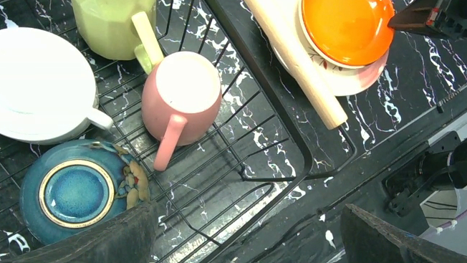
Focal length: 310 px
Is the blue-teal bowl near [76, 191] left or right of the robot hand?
Left!
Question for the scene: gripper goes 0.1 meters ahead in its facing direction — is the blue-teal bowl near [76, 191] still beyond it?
no
